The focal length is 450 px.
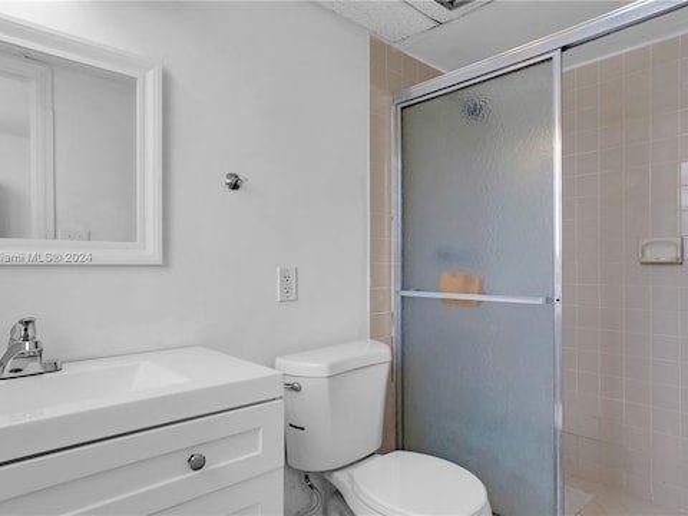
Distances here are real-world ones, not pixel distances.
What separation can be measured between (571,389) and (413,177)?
4.71ft

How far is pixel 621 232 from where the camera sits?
2.18 meters

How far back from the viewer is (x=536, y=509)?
1562mm

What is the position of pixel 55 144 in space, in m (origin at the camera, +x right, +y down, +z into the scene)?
(-0.74, -0.29, 1.21)

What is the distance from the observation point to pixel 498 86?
1676 millimetres

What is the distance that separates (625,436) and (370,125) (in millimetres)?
1953

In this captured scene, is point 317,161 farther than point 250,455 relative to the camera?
Yes

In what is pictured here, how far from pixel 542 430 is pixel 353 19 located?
5.68ft

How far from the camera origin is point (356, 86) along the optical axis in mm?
1929

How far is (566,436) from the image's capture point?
2381 mm

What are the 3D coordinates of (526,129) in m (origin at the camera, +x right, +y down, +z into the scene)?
(0.64, -0.45, 1.57)

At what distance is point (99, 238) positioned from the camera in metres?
1.26

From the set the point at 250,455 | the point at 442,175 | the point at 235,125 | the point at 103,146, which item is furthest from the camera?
the point at 442,175

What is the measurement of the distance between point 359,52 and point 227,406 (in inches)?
61.6

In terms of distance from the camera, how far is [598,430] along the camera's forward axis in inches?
89.4

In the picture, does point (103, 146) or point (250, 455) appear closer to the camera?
point (250, 455)

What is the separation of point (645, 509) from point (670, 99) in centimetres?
190

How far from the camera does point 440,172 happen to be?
6.19 ft

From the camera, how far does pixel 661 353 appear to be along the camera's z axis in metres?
2.06

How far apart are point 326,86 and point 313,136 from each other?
0.22m

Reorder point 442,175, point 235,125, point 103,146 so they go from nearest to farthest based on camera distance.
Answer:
point 103,146 < point 235,125 < point 442,175

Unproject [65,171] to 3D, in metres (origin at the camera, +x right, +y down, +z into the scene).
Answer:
(-0.72, -0.23, 1.22)

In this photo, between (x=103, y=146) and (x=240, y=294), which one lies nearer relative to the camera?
(x=103, y=146)
